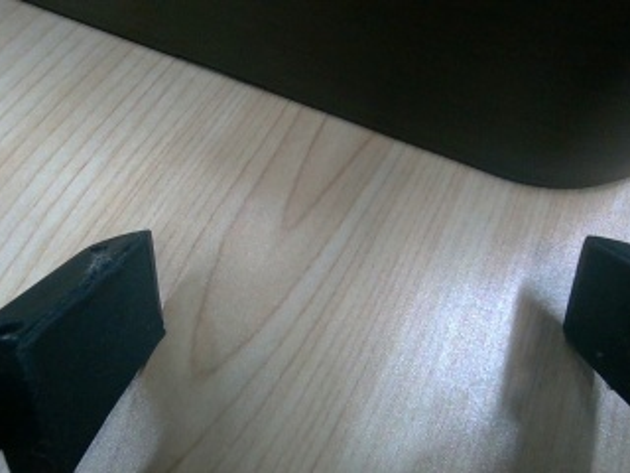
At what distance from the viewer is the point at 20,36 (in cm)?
13.6

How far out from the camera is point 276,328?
9.5cm

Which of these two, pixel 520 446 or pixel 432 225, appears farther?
pixel 432 225

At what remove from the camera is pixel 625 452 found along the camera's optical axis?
8.4cm

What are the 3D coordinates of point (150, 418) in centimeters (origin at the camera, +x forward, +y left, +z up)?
(8.8, 3.4, -3.7)

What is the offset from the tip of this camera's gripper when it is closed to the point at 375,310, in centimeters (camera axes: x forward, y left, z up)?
(-1.6, -0.2, -0.9)

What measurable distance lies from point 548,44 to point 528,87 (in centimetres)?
1.0

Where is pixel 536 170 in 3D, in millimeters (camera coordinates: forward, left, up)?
(103, -54, 16)

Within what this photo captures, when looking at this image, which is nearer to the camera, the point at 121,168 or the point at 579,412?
the point at 579,412

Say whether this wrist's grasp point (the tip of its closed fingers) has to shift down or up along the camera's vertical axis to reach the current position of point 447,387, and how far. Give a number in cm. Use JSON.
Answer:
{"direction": "down", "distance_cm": 2.4}

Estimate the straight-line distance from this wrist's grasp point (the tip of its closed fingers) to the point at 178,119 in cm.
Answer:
6.5

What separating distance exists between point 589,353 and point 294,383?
0.059 metres

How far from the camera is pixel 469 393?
89 mm

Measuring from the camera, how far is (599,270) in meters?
0.075

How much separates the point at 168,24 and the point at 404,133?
7.2cm

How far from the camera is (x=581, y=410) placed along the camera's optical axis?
3.42 inches

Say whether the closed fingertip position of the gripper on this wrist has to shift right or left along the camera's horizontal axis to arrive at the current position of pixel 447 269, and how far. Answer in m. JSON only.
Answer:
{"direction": "right", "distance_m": 0.020}

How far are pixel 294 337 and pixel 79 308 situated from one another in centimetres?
4.5

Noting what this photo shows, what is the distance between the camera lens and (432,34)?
0.084 m

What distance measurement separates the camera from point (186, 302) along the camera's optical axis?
0.322ft

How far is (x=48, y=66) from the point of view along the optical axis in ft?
0.428

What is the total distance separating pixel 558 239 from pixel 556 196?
0.49 inches

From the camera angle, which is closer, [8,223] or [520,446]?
[520,446]

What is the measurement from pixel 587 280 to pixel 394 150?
0.057 m

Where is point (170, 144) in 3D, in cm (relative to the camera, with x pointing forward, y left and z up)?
(11.7, 3.9, 2.5)
